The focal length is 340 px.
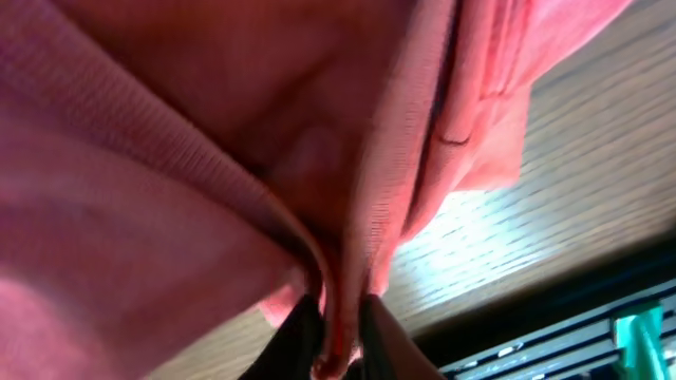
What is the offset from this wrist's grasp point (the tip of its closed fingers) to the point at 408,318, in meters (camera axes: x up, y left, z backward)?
(-0.039, -0.039, -0.099)

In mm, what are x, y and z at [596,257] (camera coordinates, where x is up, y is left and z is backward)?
(-35, -134, -178)

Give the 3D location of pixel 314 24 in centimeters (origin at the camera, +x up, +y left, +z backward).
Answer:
(5.2, 0.8, -10.7)

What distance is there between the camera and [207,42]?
10.9 cm

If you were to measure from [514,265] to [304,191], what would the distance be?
0.122 m

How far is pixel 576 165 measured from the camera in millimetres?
147

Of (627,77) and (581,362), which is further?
(581,362)

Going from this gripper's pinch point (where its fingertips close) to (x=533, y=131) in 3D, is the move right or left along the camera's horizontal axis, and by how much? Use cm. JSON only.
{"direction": "right", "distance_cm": 7.9}

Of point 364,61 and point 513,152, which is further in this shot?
point 513,152

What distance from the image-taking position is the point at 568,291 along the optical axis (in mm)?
183

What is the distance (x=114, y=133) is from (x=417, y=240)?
130mm

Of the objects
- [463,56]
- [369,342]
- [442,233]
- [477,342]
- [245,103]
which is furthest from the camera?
[477,342]

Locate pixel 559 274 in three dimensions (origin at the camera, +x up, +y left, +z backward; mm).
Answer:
(-46, -118, -184)

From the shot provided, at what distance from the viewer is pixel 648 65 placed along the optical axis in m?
0.126

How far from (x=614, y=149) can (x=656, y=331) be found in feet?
0.330

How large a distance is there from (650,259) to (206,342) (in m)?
0.241

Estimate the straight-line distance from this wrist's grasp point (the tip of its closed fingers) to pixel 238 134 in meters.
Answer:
0.071

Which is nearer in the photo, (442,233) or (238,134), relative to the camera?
(238,134)

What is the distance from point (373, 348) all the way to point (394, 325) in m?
0.010

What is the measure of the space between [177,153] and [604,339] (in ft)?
0.760

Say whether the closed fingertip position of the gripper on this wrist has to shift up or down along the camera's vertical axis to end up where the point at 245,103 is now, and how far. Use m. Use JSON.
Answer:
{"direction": "up", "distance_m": 0.064}

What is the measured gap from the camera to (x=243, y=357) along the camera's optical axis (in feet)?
0.659

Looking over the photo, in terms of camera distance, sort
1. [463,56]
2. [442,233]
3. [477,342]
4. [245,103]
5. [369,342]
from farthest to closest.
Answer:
[477,342], [442,233], [245,103], [463,56], [369,342]

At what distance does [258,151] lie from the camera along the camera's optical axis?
127 millimetres

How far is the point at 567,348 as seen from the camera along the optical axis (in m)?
0.188

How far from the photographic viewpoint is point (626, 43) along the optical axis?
12.1 cm

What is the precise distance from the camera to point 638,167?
0.150m
